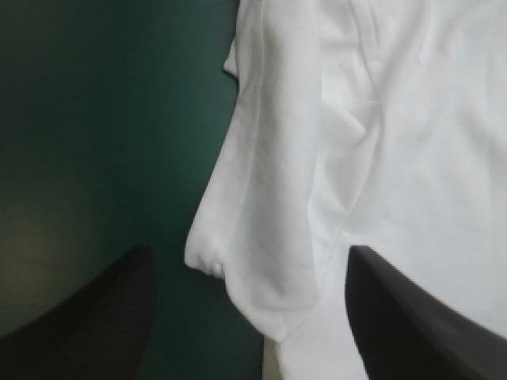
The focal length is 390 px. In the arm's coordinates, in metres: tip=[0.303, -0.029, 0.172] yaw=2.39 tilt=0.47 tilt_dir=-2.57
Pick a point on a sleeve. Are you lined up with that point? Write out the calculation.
Sleeve: at (249, 239)
Going straight down, the gripper lands at: (234, 247)
Offset right in the picture ≈ 0.008 m
Offset up in the picture ≈ 0.003 m
Picture right, in the arm's axes = (cos(yaw), sin(yaw)) = (cos(2.39), sin(2.39)) = (-0.731, 0.683)
Picture up, in the arm's axes = (-sin(yaw), cos(yaw)) = (-0.683, -0.731)
Move = offset right × picture right + offset up × picture up = 0.008 × (-0.731, 0.683) + 0.003 × (-0.683, -0.731) = (-0.008, 0.003) m
Goal = tip + move = (0.303, -0.029) + (-0.008, 0.003) = (0.295, -0.026) m
Distance to move = √((-0.008)² + 0.003²) = 0.009 m
Lined up (within 0.02 m)? 0.009 < 0.02, so yes
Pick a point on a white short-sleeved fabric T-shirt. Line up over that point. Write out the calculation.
White short-sleeved fabric T-shirt: at (367, 136)
Going straight down, the gripper lands at: (234, 247)
Offset right in the picture ≈ 0.076 m
Offset up in the picture ≈ 0.058 m
Picture right, in the arm's axes = (cos(yaw), sin(yaw)) = (cos(2.39), sin(2.39)) = (-0.731, 0.683)
Picture up, in the arm's axes = (-sin(yaw), cos(yaw)) = (-0.683, -0.731)
Move = offset right × picture right + offset up × picture up = 0.076 × (-0.731, 0.683) + 0.058 × (-0.683, -0.731) = (-0.095, 0.010) m
Goal = tip + move = (0.303, -0.029) + (-0.095, 0.010) = (0.208, -0.019) m
Distance to move = √((-0.095)² + 0.010²) = 0.096 m
Lined up already (within 0.02 m)? 0.096 ≥ 0.02, so no
